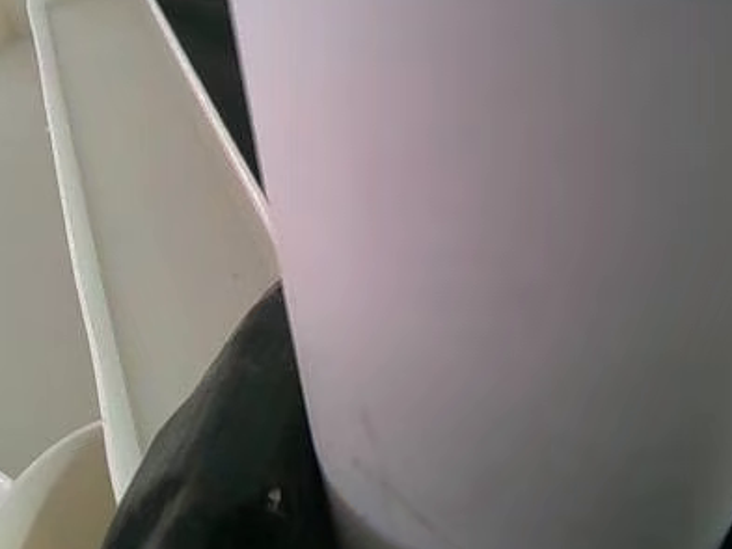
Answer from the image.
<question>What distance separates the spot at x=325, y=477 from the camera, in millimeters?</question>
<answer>Estimated at 64 mm.</answer>
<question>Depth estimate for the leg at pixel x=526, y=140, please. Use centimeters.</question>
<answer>Estimated at 4.7 cm.</answer>
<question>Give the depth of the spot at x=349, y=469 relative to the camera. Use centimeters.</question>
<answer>Close to 6.1 cm.</answer>
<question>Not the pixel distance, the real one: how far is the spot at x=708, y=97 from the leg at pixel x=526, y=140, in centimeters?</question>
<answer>Roughly 1.2 cm in a straight line.</answer>
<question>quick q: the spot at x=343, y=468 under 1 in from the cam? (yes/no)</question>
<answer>no</answer>
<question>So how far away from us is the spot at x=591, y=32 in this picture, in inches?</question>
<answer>1.7 in, roughly.</answer>
